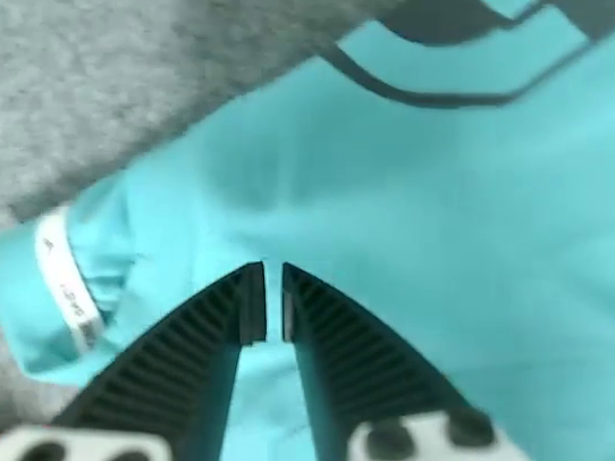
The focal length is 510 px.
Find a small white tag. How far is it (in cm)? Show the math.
Location: (62, 278)
Edges: (46, 214), (88, 350)
Size in the image = sqrt((88 - 46)**2 + (350 - 214)**2) = 142 px
True size ~ 4.4 cm
Depth = focal length * true size / size in the image = 510 * 4.4 / 142 = 15.8 cm
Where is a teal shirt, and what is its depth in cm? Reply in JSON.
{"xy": [463, 179], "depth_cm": 14.8}
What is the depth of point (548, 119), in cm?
14.2
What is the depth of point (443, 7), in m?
0.140
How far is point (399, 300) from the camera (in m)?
0.158
